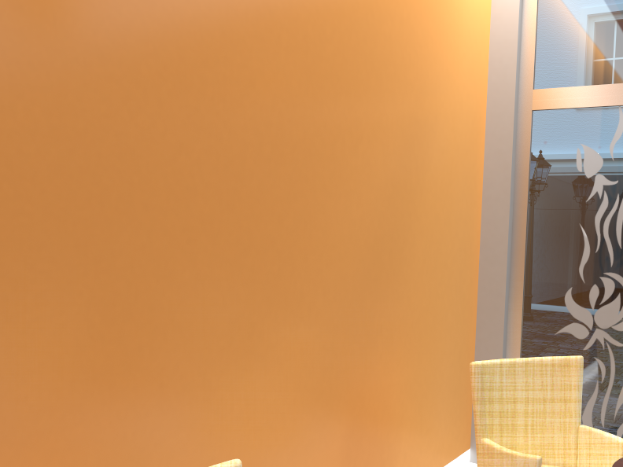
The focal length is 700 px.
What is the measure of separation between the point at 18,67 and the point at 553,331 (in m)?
3.90

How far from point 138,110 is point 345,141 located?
1287 mm

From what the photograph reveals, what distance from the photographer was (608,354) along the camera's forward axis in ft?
14.8

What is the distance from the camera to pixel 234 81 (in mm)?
2575

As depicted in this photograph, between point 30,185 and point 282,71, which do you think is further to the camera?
point 282,71

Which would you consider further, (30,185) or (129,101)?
(129,101)

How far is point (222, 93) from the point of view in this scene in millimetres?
2523

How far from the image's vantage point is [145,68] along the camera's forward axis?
87.0 inches

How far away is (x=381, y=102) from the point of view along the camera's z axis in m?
3.57

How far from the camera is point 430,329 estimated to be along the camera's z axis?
4218 mm

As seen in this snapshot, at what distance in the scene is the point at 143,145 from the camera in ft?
7.26

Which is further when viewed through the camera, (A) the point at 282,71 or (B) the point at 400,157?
(B) the point at 400,157

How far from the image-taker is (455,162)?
4.45 meters

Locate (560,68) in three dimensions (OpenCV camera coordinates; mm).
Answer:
(1691, -1119, 4728)

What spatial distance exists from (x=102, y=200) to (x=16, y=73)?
1.40 feet

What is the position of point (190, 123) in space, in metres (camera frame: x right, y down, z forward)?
(-0.41, -0.38, 2.39)

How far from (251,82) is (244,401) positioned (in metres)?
1.22

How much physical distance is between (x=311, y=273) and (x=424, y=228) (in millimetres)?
1233

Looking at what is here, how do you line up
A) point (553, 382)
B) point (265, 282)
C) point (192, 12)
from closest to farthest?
point (192, 12), point (265, 282), point (553, 382)

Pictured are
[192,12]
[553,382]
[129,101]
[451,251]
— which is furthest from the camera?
[451,251]

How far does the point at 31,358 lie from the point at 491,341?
360 cm

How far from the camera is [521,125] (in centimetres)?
485

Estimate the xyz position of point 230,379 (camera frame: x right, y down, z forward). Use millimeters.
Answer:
(-303, 549, 2617)
